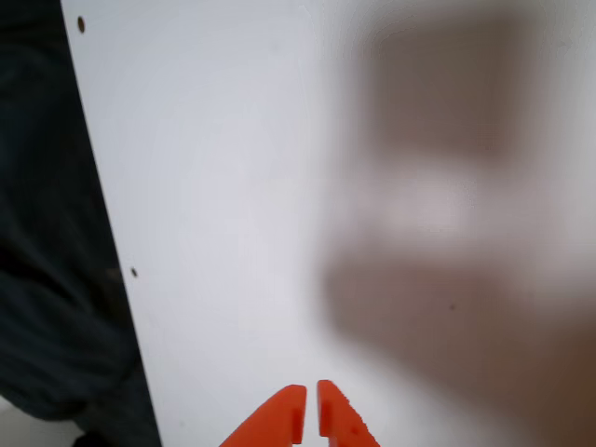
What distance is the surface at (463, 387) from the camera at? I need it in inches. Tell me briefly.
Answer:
4.7 in.
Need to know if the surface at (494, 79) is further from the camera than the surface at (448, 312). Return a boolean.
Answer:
False
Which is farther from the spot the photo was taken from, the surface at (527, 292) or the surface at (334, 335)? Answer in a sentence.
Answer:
That's the surface at (334, 335).
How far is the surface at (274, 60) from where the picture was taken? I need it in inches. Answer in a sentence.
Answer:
Its depth is about 4.5 in.
